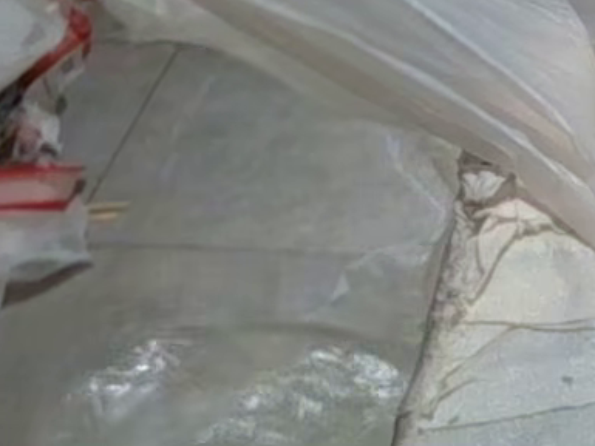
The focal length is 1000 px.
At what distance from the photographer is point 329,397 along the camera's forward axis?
1039 millimetres

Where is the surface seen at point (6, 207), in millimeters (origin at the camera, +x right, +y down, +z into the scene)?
(-319, -21, 1226)

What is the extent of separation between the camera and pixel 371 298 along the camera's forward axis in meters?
1.12

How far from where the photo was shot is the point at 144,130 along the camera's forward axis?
1402 mm

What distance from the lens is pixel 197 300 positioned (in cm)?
116.8

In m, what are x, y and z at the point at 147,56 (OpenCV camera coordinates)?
(-0.214, -0.246, 1.528)

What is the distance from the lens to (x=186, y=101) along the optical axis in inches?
56.41

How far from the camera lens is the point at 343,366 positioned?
1064 mm

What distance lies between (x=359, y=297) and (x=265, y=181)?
0.775 ft

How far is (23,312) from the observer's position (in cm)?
120.7

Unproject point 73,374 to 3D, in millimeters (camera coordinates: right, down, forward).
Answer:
(-223, 153, 1130)

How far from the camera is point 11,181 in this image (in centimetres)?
123.8

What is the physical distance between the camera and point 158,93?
4.797 feet
